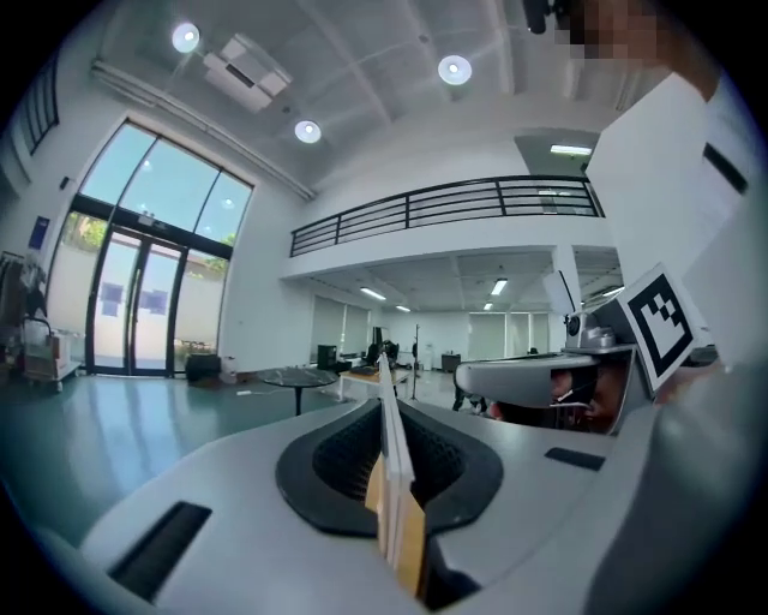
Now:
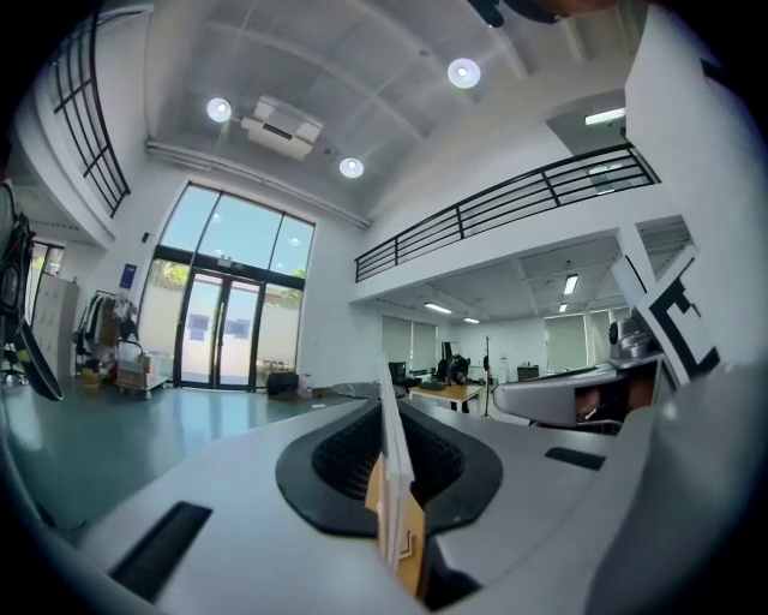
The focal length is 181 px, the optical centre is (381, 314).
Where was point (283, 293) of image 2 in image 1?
[208, 262]
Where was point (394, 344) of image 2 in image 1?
[325, 326]
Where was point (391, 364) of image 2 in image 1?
[321, 347]
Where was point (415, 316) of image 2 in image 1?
[349, 299]
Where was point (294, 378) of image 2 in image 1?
[216, 362]
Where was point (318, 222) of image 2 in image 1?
[258, 185]
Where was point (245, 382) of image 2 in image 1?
[162, 366]
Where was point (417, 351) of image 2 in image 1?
[348, 334]
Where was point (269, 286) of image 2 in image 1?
[192, 252]
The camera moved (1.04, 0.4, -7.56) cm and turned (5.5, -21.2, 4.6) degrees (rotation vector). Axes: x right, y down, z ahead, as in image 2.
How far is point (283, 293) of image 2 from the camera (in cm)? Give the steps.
In image 1: (208, 262)
Lens distortion: too large to triangulate
Depth ≈ 370.7 cm
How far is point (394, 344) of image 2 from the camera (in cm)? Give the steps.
In image 1: (325, 326)
Lens distortion: small
Without the rotation = (325, 326) rotated by (-5.5, 21.2, -4.6) degrees = (395, 345)
Shift in x = 395 − 394 = 1 px, too small to triangulate
Depth ≈ 550.3 cm
